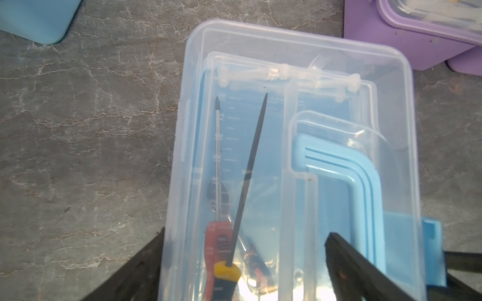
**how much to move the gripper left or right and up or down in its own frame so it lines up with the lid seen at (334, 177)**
right: 2.1in, up: 1.2in

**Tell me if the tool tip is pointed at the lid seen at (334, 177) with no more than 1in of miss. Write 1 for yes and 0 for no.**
0

